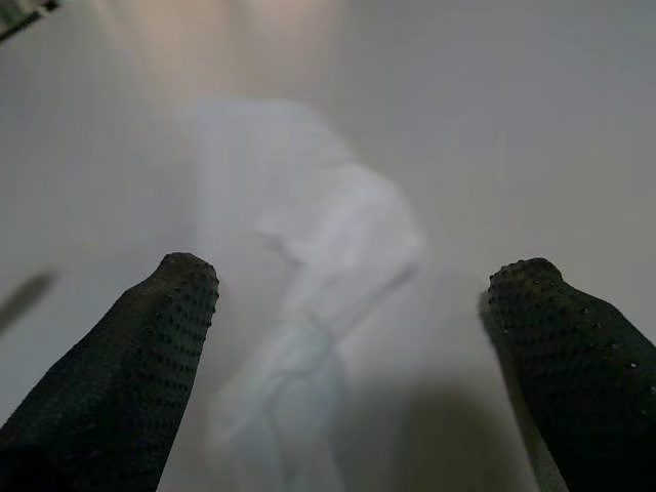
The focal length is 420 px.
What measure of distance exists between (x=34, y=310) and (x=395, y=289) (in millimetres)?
116

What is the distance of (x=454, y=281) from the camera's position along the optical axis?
0.106 m

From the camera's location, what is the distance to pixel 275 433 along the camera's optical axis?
0.083 meters

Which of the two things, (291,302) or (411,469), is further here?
(291,302)

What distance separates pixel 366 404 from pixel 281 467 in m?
0.021

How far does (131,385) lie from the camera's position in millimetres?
61

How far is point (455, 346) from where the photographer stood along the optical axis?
0.314 feet

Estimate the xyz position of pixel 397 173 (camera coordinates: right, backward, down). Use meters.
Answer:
(0.022, -0.132, -0.021)

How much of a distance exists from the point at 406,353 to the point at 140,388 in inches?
2.25

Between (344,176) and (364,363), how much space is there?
0.064 meters

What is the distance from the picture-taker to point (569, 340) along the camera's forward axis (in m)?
0.069

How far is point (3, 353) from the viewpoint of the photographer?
123 mm

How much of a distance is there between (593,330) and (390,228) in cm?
6.0

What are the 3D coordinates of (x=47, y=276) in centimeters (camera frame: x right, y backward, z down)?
(-9.8, -14.4, 1.2)

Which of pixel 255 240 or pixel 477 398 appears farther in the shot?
pixel 255 240

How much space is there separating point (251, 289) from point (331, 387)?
3.6cm

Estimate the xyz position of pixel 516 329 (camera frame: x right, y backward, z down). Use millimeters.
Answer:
(39, -86, 18)

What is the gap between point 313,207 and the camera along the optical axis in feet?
0.421

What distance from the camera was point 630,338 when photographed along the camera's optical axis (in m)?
0.063

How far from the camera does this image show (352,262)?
0.112m

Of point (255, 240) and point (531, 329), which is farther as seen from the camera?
point (255, 240)
